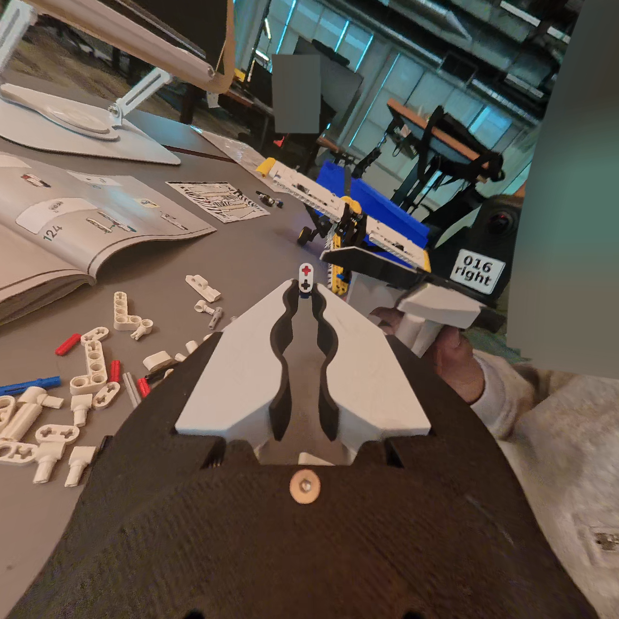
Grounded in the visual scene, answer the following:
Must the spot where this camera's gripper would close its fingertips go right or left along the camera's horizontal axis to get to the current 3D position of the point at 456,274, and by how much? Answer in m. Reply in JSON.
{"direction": "right", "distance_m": 0.140}

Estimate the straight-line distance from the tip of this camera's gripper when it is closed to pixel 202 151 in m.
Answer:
0.57

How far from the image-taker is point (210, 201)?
15.69 inches

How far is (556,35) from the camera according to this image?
114.82 inches

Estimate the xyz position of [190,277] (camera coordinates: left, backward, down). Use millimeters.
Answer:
(114, -248, -31)

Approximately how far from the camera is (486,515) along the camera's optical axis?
0.05 m

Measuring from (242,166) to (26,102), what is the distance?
0.36 m

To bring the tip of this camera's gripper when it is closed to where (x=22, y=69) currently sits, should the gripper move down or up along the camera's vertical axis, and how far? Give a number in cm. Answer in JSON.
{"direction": "up", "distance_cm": 192.2}

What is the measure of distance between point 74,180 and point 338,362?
0.31m

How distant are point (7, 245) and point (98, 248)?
0.144ft

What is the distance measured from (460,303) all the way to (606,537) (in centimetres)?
14.4

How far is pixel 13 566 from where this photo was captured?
9.4 cm

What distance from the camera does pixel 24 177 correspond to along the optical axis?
197 mm

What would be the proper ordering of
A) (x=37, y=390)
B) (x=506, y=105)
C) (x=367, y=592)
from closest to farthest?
(x=367, y=592) → (x=37, y=390) → (x=506, y=105)

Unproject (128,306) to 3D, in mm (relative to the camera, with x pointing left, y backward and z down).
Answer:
(136, -195, -2)

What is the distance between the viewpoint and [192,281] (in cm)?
24.5

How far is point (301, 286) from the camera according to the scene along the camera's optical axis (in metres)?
0.14

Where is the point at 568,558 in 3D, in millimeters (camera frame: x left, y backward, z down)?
(-143, -144, 138)

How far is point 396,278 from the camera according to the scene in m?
0.20

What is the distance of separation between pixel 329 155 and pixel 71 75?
3380 mm

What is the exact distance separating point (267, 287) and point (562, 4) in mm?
4928

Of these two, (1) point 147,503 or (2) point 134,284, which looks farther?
(2) point 134,284

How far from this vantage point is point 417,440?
6.2 centimetres

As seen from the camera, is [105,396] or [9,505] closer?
[9,505]

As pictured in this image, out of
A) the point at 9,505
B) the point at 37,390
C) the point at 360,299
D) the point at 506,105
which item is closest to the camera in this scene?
the point at 9,505

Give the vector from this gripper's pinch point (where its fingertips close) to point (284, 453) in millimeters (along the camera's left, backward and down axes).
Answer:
(16, -21, 110)

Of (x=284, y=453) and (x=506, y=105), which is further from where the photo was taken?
(x=506, y=105)
